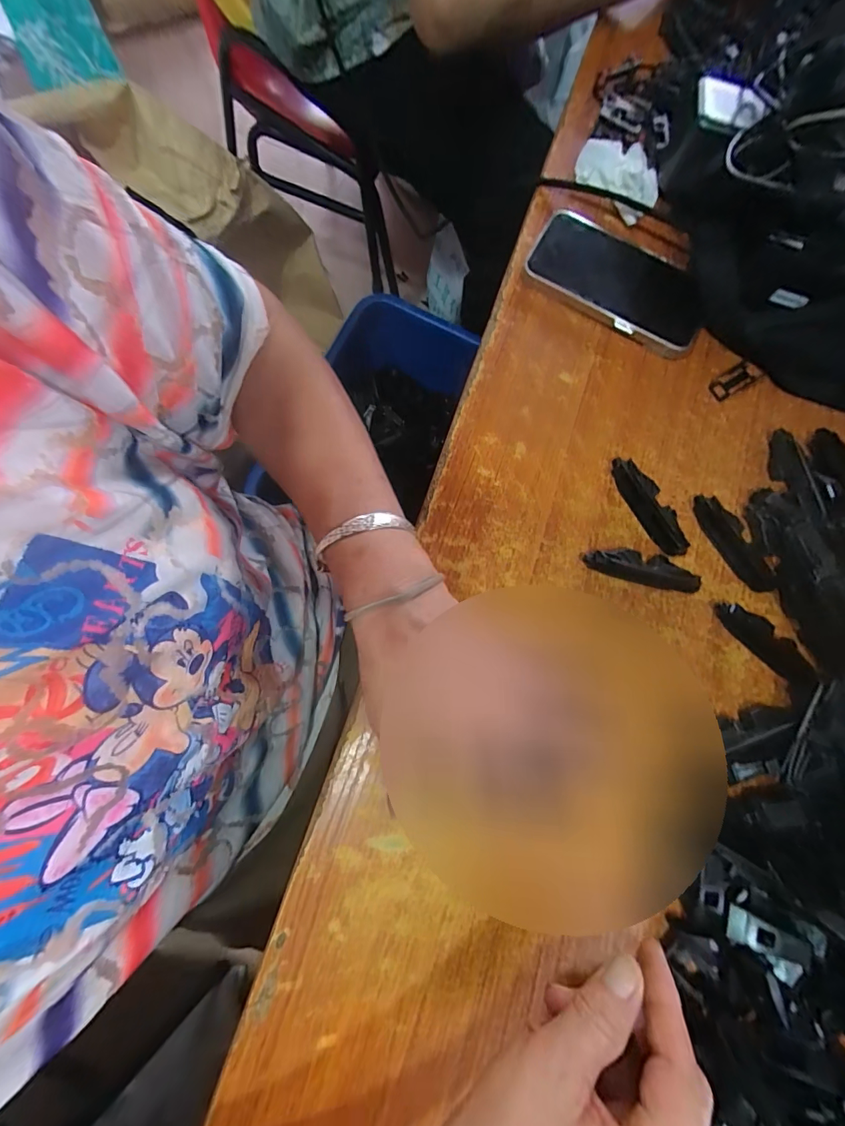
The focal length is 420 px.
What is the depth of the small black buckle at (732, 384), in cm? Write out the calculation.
Endpoints: (710, 395), (756, 367)
Real size ~ 4.4 cm
Apparent size = sqrt((756 - 710)**2 + (395 - 367)**2) = 54 px
Depth = focal length * real size / apparent size = 420 * 4.4 / 54 = 34.2 cm
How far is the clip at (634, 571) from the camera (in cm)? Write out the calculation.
Endpoints: (583, 554), (701, 584)
Real size ~ 8.6 cm
Apparent size = sqrt((701 - 583)**2 + (584 - 554)**2) = 122 px
Depth = focal length * real size / apparent size = 420 * 8.6 / 122 = 29.6 cm
